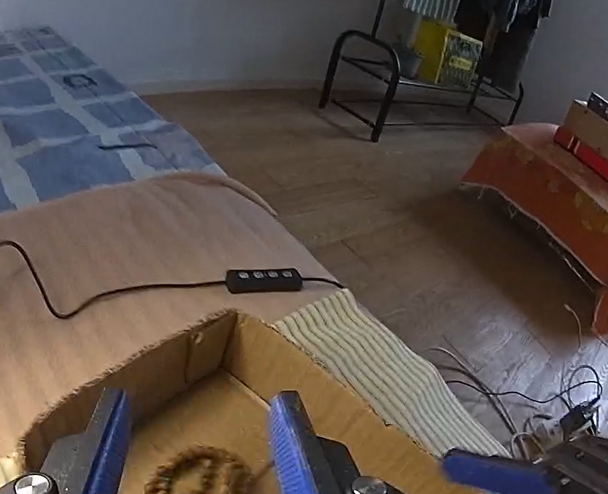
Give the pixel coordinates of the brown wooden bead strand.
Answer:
(195, 484)

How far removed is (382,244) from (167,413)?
0.95 metres

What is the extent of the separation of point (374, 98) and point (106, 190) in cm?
196.1

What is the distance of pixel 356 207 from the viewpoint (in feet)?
4.21

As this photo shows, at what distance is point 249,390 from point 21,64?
3.003 feet

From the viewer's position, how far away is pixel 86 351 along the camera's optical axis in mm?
297

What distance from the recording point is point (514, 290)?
1.21 meters

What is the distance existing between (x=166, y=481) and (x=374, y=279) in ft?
2.79

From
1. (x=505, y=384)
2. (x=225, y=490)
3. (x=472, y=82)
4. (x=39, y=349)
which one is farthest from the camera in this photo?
(x=472, y=82)

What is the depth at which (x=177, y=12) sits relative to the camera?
1.46m

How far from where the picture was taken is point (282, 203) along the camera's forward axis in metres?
1.19

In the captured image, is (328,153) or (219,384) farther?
(328,153)

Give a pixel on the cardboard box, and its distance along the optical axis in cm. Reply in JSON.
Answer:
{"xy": [331, 389], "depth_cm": 26.6}

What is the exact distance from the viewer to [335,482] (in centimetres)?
8.1

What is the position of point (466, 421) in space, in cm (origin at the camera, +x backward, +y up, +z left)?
(-36.1, -14.7, -15.1)

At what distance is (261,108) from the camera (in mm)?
1732

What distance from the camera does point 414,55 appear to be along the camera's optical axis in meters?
1.82

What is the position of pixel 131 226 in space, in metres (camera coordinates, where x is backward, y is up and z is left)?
(-0.420, 0.022, 0.169)

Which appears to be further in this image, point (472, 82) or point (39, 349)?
point (472, 82)
